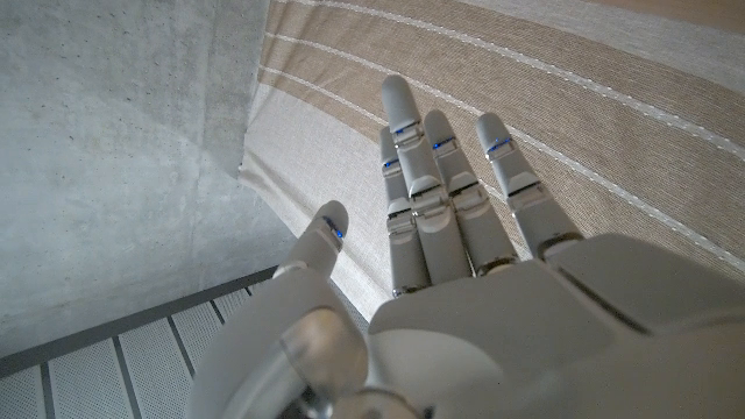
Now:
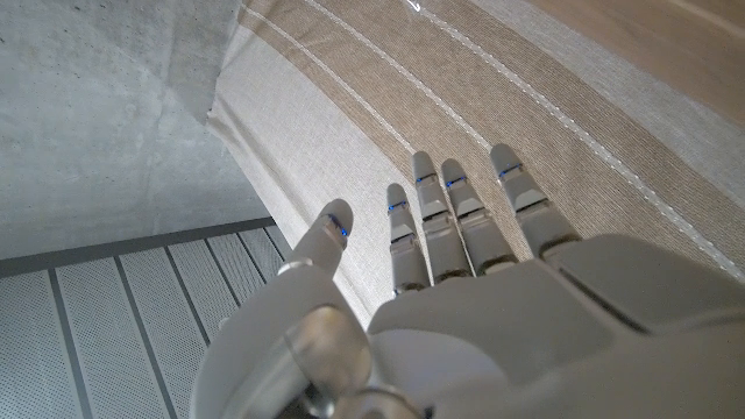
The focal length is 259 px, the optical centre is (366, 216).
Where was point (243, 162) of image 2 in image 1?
[276, 205]
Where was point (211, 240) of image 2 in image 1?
[251, 288]
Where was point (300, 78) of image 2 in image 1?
[321, 116]
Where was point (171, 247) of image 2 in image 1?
[217, 300]
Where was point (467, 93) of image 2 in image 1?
[488, 89]
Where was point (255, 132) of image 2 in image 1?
[284, 174]
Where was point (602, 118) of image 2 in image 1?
[643, 77]
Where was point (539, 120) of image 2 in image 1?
[572, 96]
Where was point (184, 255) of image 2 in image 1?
[229, 306]
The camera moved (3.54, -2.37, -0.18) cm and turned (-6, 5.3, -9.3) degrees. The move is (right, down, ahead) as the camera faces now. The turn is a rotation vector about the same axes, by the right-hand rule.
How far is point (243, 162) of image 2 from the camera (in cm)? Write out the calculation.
In image 1: (276, 205)
Lens distortion: small
Without the rotation = (276, 205) rotated by (6, -5.3, 9.3) degrees = (252, 160)
Parallax in x = 252 - 243 = 9 px, too small to triangulate
Estimated depth ~ 99.7 cm
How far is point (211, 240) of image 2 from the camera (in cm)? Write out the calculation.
In image 1: (251, 288)
Lens distortion: small
Without the rotation = (251, 288) rotated by (6, -5.3, 9.3) degrees = (215, 241)
Parallax in x = 215 - 211 = 4 px, too small to triangulate
Estimated depth ~ 154.8 cm
